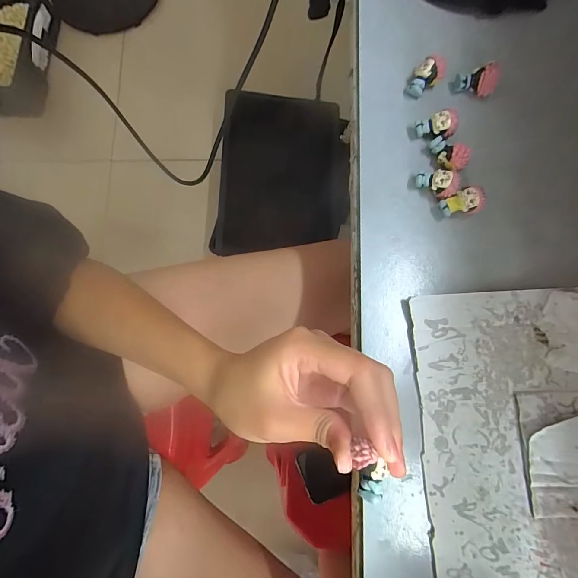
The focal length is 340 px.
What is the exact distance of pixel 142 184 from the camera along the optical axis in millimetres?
1105

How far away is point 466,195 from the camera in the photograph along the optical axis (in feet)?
0.770

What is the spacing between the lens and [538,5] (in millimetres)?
274

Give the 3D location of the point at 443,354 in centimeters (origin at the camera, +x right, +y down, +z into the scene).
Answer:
(10.6, 4.5, 23.0)

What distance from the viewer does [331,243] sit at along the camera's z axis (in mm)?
366

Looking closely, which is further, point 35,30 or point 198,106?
point 198,106

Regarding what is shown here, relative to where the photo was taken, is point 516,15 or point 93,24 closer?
point 516,15

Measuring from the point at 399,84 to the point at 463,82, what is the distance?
0.154 feet

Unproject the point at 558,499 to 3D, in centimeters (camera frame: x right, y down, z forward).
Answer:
(17.0, 13.3, 21.2)

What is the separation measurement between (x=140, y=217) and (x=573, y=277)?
1161 millimetres

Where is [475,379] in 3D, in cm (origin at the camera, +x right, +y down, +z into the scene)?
(12.7, 6.2, 22.9)

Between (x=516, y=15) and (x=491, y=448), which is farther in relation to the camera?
(x=516, y=15)

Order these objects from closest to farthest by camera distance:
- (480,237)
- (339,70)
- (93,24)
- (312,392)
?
(312,392) < (480,237) < (339,70) < (93,24)

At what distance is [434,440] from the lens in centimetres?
22.2

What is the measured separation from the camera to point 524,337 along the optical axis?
0.762 ft

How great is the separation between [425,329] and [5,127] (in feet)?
4.397

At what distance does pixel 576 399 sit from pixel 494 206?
5.65 inches

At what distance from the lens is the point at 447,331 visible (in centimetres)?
23.2

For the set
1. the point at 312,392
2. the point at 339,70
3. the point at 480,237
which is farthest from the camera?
the point at 339,70

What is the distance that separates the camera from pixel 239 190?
3.286 feet

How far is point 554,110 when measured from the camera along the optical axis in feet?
0.859

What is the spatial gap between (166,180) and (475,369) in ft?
3.599

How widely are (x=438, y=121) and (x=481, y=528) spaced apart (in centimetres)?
27.6
